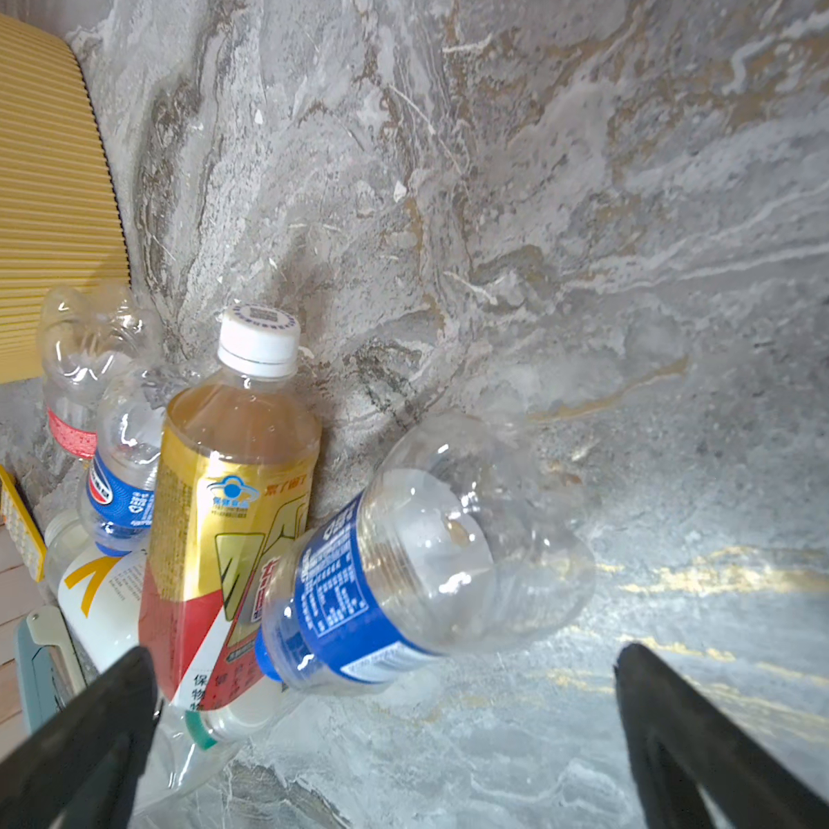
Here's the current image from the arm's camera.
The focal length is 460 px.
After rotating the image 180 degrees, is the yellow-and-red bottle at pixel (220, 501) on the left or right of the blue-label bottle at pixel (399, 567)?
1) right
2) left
1
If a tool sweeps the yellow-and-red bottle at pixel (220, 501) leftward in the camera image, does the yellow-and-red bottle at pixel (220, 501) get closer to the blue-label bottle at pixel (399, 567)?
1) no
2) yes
1
